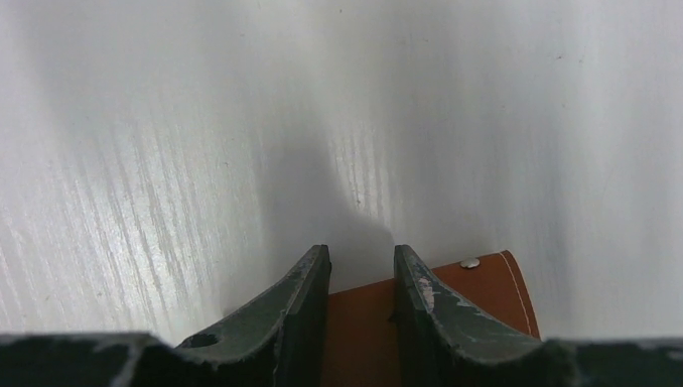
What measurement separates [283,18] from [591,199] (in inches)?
5.21

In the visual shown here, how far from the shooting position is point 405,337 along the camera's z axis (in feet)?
0.374

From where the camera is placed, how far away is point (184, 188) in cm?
14.1

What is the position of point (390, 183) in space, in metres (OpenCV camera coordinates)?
(0.017, -0.003, 0.151)

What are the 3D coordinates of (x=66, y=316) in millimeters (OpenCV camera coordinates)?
(-87, 39, 141)

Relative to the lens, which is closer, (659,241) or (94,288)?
(94,288)

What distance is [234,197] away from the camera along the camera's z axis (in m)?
0.144

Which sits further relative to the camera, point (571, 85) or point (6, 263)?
point (571, 85)

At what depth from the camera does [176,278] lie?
5.69 inches

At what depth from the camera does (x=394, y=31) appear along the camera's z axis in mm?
144

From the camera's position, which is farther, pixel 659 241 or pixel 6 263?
pixel 659 241

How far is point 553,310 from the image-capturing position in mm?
170

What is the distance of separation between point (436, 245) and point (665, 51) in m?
0.117

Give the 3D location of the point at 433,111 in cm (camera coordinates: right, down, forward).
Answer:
(3.2, -2.8, 15.0)

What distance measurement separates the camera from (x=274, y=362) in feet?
0.218

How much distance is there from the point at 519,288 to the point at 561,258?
35mm

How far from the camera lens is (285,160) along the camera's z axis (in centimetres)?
14.5

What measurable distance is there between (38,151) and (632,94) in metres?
0.206

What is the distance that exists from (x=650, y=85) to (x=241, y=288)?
0.171m

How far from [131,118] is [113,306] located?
0.061 metres

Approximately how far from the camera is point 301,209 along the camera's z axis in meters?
0.148
